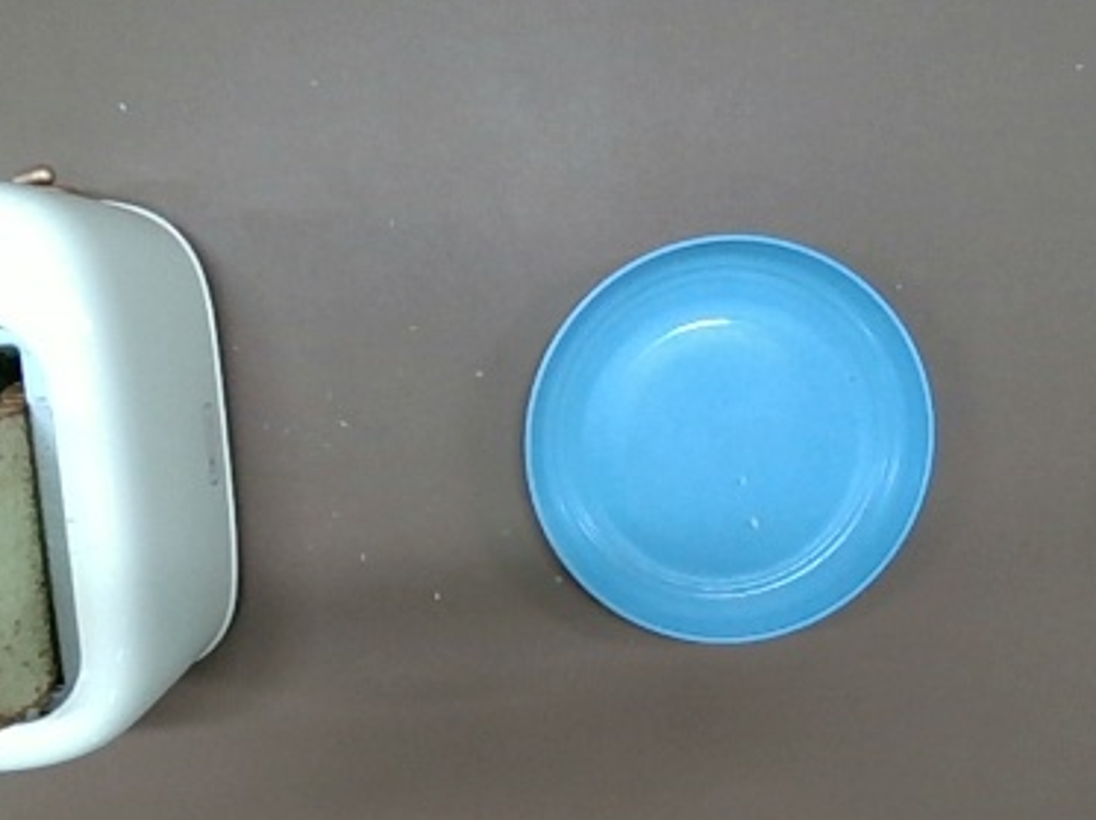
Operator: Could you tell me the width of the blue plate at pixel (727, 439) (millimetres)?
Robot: For the blue plate at pixel (727, 439), the width is 197 mm.
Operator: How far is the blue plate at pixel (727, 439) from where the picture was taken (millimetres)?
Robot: From where the picture was taken, the blue plate at pixel (727, 439) is about 564 mm away.
